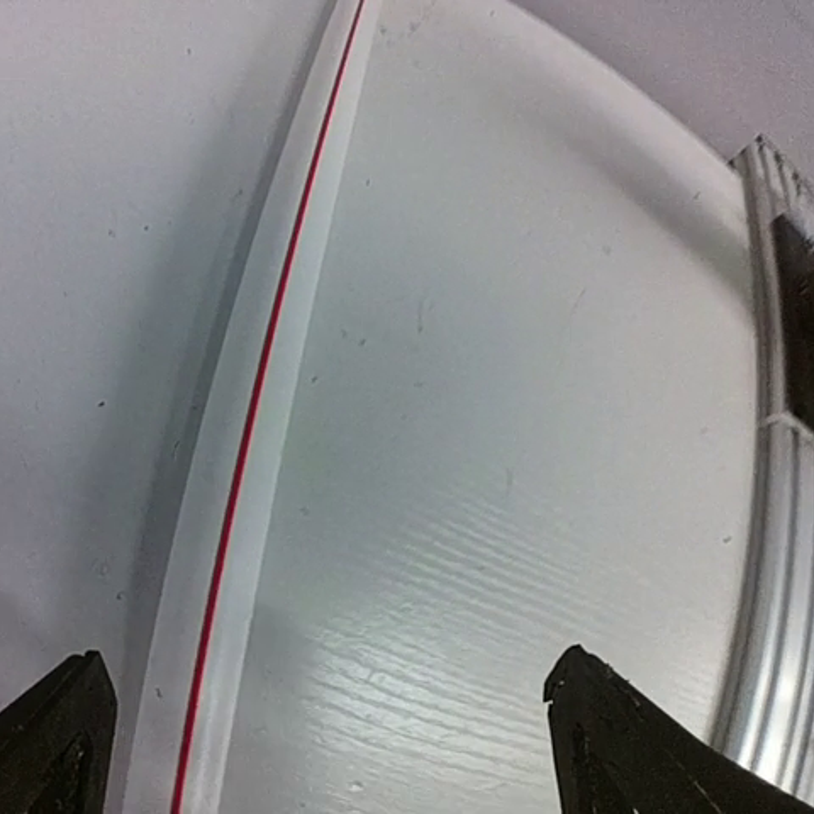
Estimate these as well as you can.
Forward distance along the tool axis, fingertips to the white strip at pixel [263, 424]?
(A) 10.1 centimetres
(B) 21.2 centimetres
A

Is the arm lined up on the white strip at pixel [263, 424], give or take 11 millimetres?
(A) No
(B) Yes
A

